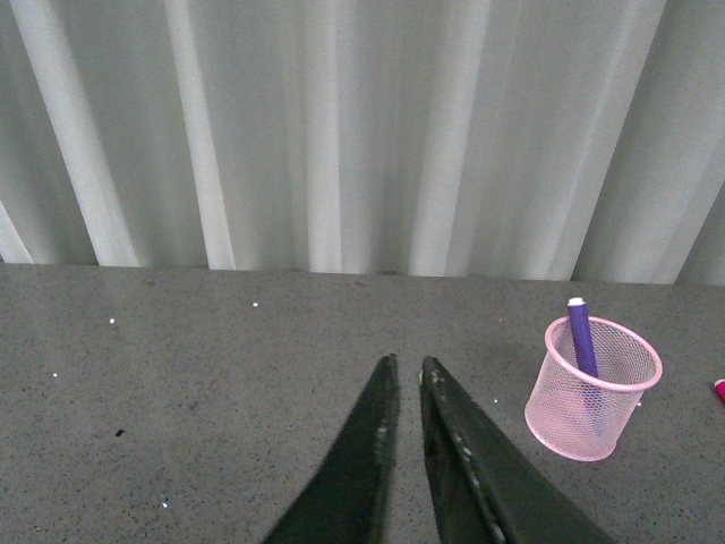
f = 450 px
> From this vantage point, how far off is point (x=77, y=519)? [centimetres] No need to be exact.
roughly 33 cm
> From this vantage point, how far off is point (x=56, y=163)? [centimetres] No need to be exact.
roughly 58 cm
> From this vantage point, how far off is point (x=310, y=244)? [centimetres] No need to be exact.
roughly 63 cm
